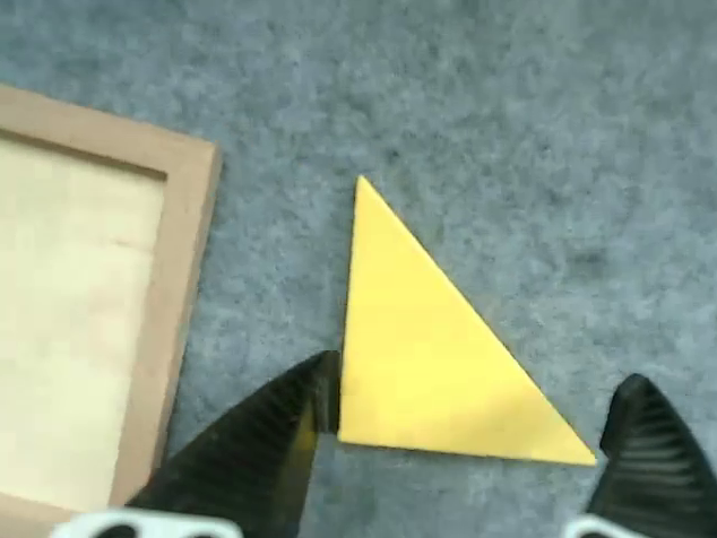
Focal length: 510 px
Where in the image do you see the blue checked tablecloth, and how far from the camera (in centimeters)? I can't find the blue checked tablecloth in this picture.
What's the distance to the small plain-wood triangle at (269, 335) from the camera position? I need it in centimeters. I don't see a small plain-wood triangle.
